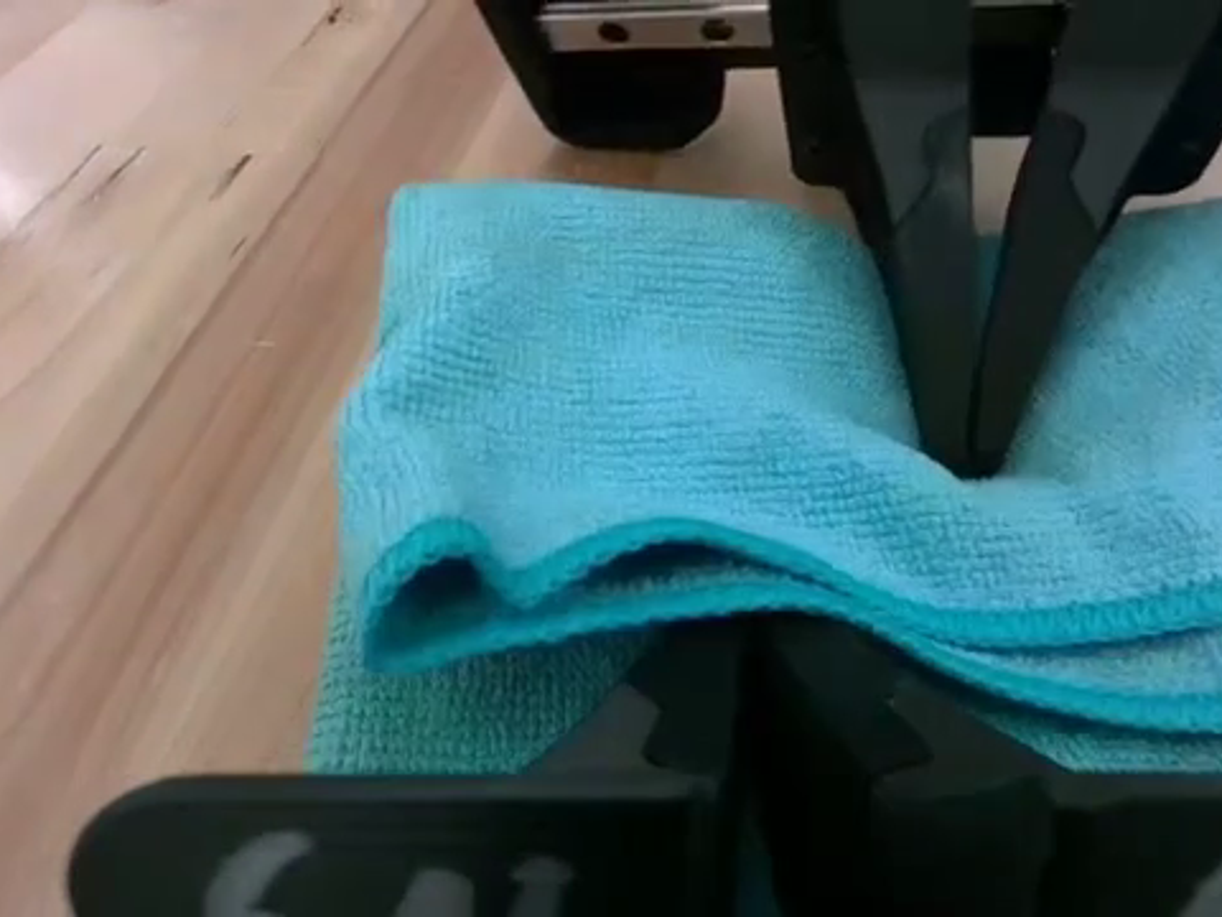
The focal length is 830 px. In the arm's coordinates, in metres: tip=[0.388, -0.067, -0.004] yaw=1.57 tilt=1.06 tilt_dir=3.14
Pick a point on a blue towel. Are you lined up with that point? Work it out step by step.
Blue towel: at (630, 459)
Where the gripper would land, going straight down: (733, 609)
Error right in the image ≈ -0.014 m
Error up in the image ≈ 0.010 m
Image right, in the arm's axes = (cos(yaw), sin(yaw)) = (cos(1.57), sin(1.57)) = (0.001, 1.000)
Image up, in the arm's axes = (-sin(yaw), cos(yaw)) = (-1.000, 0.001)
Move = error right × image right + error up × image up = -0.014 × (0.001, 1.000) + 0.010 × (-1.000, 0.001) = (-0.010, -0.014) m
Goal = tip + move = (0.388, -0.067) + (-0.010, -0.014) = (0.378, -0.081) m
Distance to move = √((-0.010)² + (-0.014)²) = 0.017 m
Lined up (within 0.02 m)? 0.017 < 0.02, so yes
